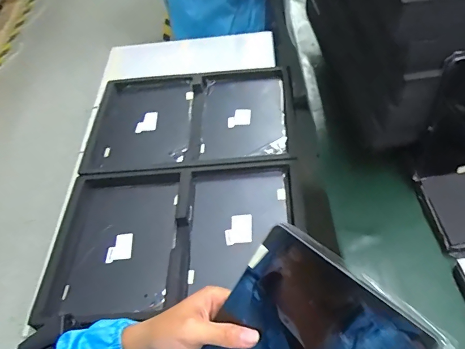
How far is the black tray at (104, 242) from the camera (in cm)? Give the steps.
Edge pixels: (87, 176), (87, 324)
Physical size ≈ 25.5 cm
Size in pixels = 324 − 176 = 148 px
Focal length ≈ 370 px
Depth = focal length × physical size ÷ size in pixels = 370 × 25.5 ÷ 148 = 63.8 cm
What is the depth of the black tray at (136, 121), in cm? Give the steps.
Edge pixels: (91, 129), (190, 129)
Physical size ≈ 21.2 cm
Size in pixels = 190 − 91 = 99 px
Depth = focal length × physical size ÷ size in pixels = 370 × 21.2 ÷ 99 = 79.2 cm
